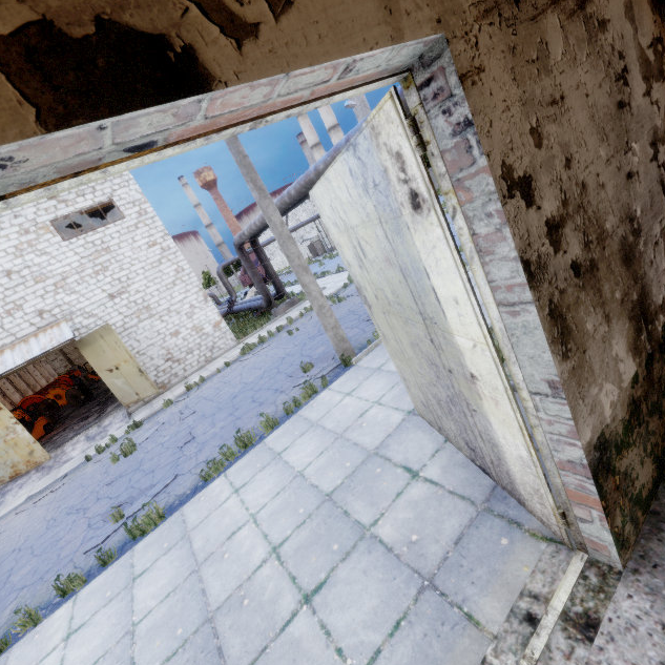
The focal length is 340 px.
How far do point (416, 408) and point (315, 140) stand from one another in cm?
7428

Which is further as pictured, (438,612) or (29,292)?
(29,292)

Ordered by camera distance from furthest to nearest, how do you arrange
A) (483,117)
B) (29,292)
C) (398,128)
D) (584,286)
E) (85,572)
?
(29,292)
(85,572)
(584,286)
(398,128)
(483,117)

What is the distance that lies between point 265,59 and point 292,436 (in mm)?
6864

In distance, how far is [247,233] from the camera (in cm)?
1753

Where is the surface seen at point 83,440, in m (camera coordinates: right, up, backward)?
(-11.41, -4.97, -15.42)

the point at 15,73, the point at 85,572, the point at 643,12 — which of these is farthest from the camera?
the point at 85,572

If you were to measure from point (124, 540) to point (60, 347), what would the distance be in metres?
12.8

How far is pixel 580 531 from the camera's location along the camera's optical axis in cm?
276

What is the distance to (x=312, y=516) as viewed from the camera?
4.89 metres

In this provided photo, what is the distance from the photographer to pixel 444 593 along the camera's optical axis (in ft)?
10.5

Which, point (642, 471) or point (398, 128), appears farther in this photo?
point (642, 471)

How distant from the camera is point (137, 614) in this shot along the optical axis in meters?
4.84

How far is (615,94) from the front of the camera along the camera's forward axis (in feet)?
8.30

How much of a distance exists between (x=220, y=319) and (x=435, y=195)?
18669 mm

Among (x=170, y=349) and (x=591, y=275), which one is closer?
(x=591, y=275)

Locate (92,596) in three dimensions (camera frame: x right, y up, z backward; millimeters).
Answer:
(-4037, -4449, -5666)

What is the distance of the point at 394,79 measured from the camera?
1767 millimetres

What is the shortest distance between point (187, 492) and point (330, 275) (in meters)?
20.8

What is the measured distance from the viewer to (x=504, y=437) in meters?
2.95

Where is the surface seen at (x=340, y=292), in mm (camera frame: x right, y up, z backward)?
(465, 2183, -18473)

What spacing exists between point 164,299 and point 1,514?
1052cm

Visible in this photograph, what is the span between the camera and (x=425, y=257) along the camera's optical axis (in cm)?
254
